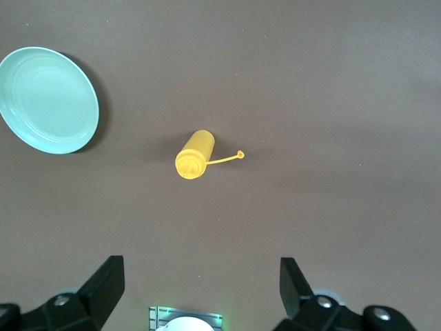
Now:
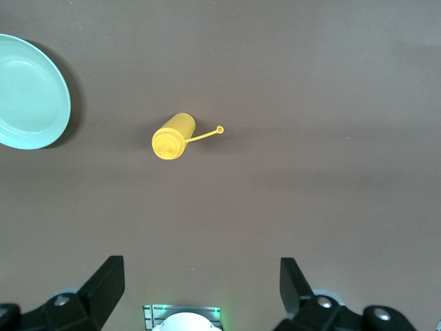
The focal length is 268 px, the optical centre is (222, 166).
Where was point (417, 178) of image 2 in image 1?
[426, 209]
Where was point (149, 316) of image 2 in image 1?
[154, 317]
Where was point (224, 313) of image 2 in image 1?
[226, 319]
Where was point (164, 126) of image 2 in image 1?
[187, 146]
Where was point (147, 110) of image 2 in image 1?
[170, 125]
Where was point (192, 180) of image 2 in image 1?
[207, 193]
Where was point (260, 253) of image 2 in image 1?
[266, 267]
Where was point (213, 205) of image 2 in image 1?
[224, 218]
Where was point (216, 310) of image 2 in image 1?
[218, 317]
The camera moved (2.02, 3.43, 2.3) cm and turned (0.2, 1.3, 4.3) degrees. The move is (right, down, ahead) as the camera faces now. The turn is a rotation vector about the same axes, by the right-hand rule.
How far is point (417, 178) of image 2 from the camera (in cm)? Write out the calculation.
Same point in image 1: (426, 209)
Lens distortion: small
Without the rotation = (426, 209) rotated by (-0.2, -1.3, -4.3) degrees = (419, 194)
Disparity in y = 194 - 178 = 16 px
Pixels from centre = 194 - 166 = 28 px
Depth = (focal length * move down - pixels from centre * move ahead) / disparity = (268 * 3.43 - 28 * 2.3) / 16 = (919.24 - 64.4) / 16 = 854.84 / 16 = 53.4 cm
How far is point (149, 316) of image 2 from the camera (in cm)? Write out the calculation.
Same point in image 1: (154, 317)
Lens distortion: small
Without the rotation = (154, 317) rotated by (-0.2, -1.3, -4.3) degrees = (159, 324)
Disparity in x = 159 - 149 = 10 px
Pixels from centre = 159 - 222 = -63 px
Depth = (focal length * move right - pixels from centre * move ahead) / disparity = (268 * 2.02 - (-63) * 2.3) / 10 = (541.36 - (-144.9)) / 10 = 686.26 / 10 = 68.6 cm
